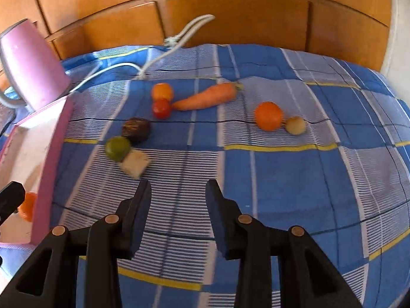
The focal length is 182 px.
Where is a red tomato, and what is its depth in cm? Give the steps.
Position in the image: (161, 108)
Edges: (161, 98), (161, 119)
Size in pixels = 119 - 98 = 21 px
Real size ≈ 3.1 cm
Depth = focal length * real size / size in pixels = 182 * 3.1 / 21 = 26.9 cm
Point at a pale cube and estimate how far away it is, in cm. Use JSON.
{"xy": [136, 163], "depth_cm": 18.8}
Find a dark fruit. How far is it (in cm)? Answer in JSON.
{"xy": [136, 129], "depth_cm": 23.2}
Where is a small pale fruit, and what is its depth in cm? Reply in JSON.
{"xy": [295, 125], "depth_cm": 19.6}
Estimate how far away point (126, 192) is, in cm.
19.1
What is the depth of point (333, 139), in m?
0.180
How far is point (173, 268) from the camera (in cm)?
12.8
